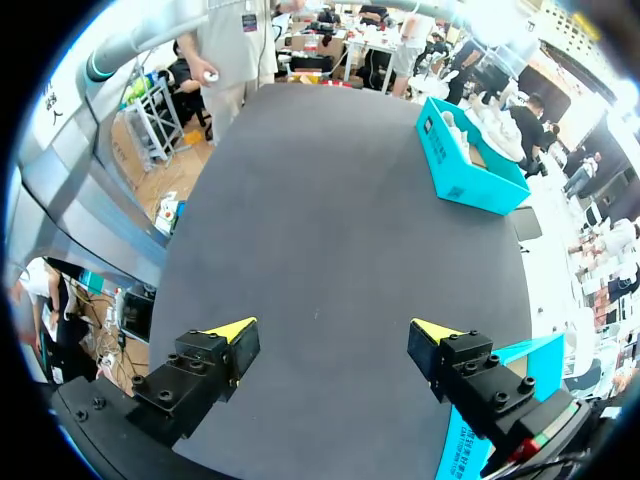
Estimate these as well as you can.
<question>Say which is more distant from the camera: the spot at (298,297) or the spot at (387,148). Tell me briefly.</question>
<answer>The spot at (387,148) is further away.</answer>
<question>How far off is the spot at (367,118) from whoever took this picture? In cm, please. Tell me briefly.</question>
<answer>The depth is 63.1 cm.</answer>
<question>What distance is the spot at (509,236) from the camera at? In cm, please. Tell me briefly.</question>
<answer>Estimated at 50.0 cm.</answer>
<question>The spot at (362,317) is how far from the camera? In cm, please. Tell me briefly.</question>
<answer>The camera is 36.7 cm from the spot at (362,317).</answer>
